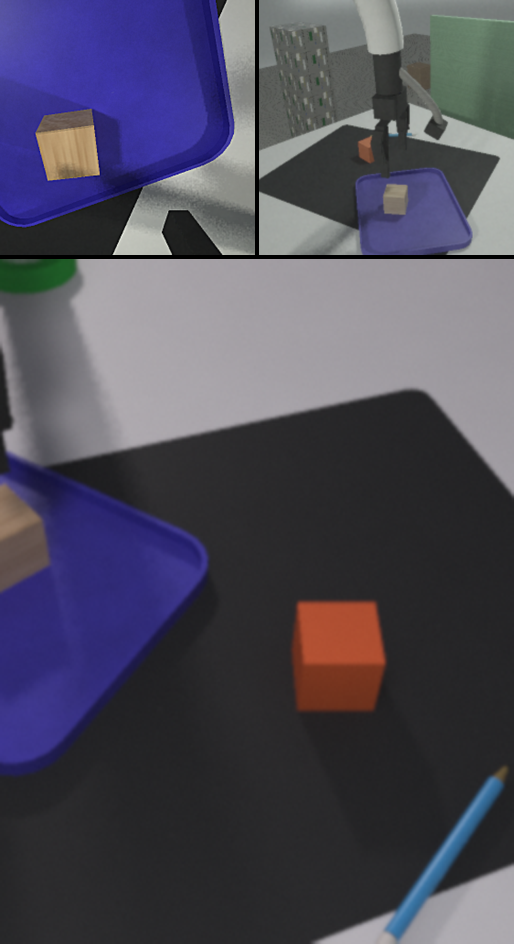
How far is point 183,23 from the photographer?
0.583 feet

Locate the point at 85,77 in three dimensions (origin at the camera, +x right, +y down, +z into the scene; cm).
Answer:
(-3.6, -4.0, 17.5)

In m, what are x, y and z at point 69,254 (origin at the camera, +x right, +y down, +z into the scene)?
(-0.075, 0.168, 0.253)

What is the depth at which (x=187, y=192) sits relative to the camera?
24.5 cm

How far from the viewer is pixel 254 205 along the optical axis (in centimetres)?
26.7

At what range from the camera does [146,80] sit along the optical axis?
187 millimetres

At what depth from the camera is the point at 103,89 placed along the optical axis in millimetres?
182

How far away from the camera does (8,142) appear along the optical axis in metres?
0.180

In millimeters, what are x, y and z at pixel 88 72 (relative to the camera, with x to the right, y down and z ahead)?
(-33, -44, 174)

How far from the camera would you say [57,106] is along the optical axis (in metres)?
0.178

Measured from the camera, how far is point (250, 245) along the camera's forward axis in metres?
0.295

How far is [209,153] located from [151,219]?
0.328 ft

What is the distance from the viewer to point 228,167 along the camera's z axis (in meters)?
0.241
